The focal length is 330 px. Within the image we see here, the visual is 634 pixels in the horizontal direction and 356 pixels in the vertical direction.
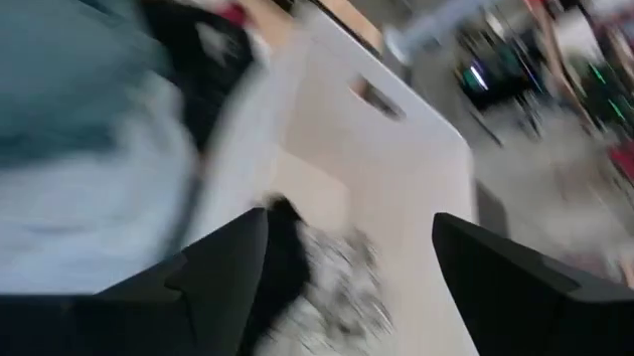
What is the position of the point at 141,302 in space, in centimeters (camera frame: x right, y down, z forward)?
(-2.7, 1.9, 4.9)

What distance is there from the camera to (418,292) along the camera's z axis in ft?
1.370

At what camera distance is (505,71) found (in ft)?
9.404

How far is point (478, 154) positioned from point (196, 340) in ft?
10.278

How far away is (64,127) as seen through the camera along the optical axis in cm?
22.3

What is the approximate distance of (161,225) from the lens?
26.9cm

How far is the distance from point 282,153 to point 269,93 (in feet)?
0.704

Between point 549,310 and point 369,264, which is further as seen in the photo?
point 369,264

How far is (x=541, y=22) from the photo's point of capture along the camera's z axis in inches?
107.09

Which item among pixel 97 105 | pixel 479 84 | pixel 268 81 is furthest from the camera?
pixel 479 84

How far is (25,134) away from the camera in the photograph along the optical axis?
214mm

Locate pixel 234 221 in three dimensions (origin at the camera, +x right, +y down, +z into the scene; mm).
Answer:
(-24, 13, 97)

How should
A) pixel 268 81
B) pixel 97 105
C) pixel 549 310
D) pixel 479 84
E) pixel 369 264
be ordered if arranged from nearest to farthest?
pixel 549 310 < pixel 97 105 < pixel 268 81 < pixel 369 264 < pixel 479 84

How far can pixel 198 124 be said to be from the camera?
38.1 centimetres

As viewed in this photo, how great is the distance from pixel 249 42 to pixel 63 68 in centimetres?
26.7

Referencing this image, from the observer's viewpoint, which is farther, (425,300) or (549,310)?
(425,300)

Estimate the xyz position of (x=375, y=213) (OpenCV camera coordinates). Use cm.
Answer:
(9.3, 5.7, 52.1)

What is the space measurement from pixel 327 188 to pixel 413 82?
2161mm

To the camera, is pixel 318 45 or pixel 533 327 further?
pixel 318 45

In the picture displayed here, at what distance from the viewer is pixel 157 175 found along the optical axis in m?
0.287

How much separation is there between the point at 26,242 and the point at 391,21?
275.5cm

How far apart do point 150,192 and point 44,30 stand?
0.431 feet

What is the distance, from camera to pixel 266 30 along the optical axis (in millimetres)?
563
